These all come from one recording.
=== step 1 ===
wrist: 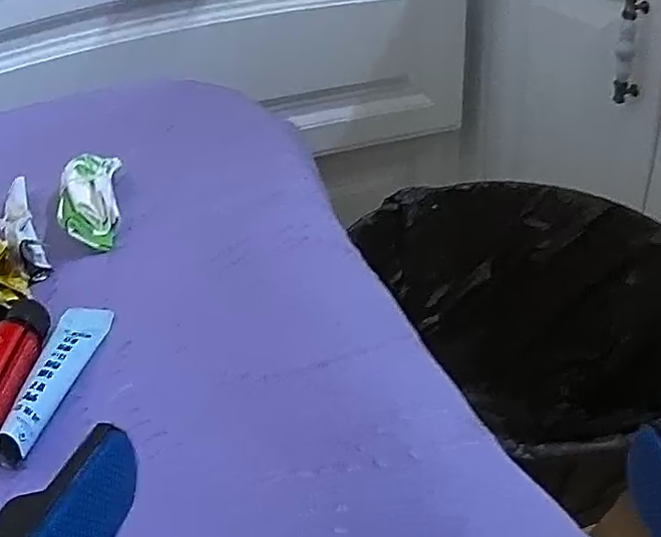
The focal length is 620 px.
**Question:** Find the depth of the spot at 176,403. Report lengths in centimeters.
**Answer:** 21.5cm

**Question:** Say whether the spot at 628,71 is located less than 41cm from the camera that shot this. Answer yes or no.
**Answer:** No

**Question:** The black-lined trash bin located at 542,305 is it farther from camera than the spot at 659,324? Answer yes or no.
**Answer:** Yes

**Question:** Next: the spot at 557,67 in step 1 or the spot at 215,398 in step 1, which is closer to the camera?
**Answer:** The spot at 215,398 in step 1

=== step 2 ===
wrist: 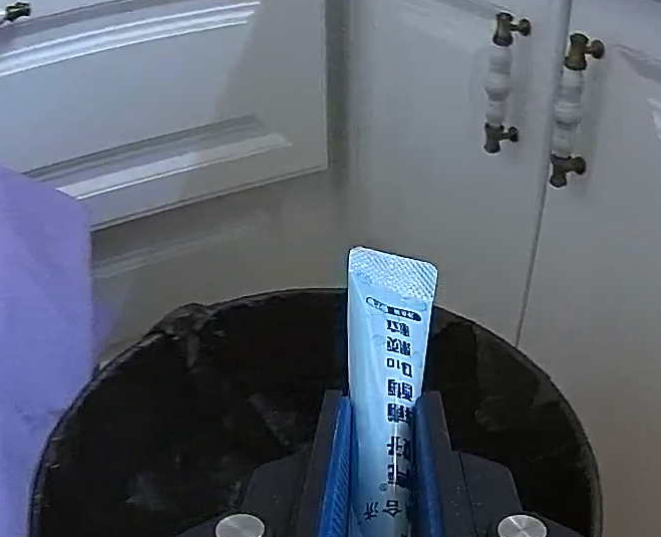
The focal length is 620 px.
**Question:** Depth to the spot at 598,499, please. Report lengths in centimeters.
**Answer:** 23.9cm

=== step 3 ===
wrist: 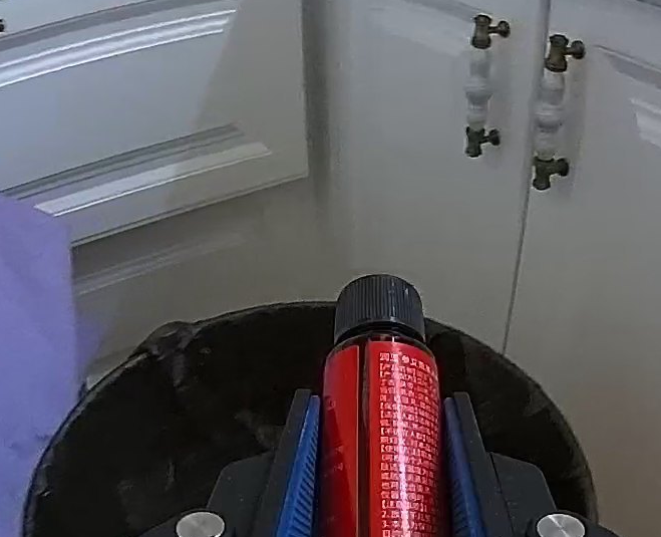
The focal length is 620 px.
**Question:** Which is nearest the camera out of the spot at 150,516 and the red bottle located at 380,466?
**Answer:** The red bottle located at 380,466

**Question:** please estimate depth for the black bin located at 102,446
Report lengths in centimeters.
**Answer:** 31.8cm

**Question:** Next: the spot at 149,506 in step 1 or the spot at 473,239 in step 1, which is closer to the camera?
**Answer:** The spot at 149,506 in step 1

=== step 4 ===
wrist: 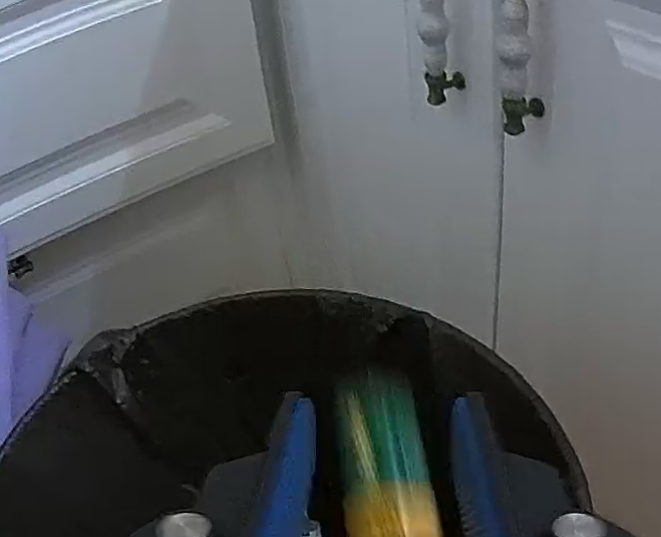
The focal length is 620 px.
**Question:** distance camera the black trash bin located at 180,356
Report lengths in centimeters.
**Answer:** 32.4cm

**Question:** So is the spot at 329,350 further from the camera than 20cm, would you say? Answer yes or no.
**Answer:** Yes

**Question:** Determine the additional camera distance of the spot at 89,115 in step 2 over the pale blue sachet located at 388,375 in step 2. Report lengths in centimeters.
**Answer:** 49.7cm

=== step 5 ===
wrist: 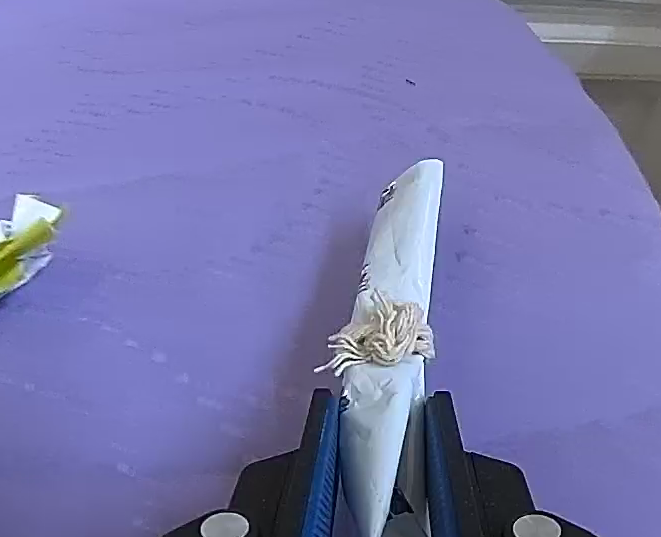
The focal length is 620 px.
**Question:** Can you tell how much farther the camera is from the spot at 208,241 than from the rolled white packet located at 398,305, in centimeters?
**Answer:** 4.8cm

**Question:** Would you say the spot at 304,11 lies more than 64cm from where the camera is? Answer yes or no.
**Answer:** No

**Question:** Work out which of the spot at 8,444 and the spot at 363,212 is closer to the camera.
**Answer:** The spot at 8,444

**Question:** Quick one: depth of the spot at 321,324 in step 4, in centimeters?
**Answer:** 32.0cm

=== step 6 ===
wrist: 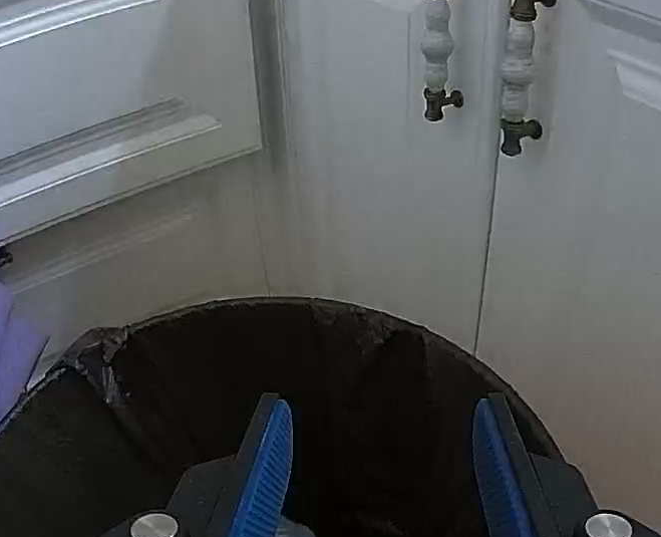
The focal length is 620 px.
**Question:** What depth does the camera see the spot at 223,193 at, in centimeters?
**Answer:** 79.4cm

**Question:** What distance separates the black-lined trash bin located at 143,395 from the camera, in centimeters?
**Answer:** 31.6cm

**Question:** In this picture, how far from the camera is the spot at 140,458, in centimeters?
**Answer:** 31.6cm

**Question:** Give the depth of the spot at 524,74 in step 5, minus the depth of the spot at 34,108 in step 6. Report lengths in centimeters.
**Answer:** -33.2cm

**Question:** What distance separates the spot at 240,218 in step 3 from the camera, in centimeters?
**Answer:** 83.7cm

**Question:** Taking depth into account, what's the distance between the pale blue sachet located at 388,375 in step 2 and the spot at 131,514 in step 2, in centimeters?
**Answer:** 26.0cm

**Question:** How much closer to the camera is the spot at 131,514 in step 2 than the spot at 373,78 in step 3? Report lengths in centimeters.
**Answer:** 32.2cm

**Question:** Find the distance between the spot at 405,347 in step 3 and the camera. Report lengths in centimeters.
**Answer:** 11.9cm

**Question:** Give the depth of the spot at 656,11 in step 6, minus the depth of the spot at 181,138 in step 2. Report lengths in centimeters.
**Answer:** -42.4cm

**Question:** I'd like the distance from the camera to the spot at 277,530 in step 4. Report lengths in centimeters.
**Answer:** 8.2cm

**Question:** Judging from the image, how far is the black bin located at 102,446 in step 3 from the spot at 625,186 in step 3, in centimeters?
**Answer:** 37.1cm

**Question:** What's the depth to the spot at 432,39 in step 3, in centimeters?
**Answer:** 52.8cm

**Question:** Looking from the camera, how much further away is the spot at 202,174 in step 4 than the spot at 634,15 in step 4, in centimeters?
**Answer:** 48.0cm

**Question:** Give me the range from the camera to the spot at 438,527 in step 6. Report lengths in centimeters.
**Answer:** 31.6cm

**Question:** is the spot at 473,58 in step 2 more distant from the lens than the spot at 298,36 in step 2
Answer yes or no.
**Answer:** No

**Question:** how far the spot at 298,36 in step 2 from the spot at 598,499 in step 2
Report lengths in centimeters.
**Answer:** 60.1cm

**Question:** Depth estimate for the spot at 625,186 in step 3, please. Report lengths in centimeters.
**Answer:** 38.9cm

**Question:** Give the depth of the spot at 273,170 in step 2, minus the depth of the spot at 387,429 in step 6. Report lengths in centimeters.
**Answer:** 45.3cm

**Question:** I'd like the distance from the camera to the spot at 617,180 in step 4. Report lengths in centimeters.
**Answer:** 34.8cm

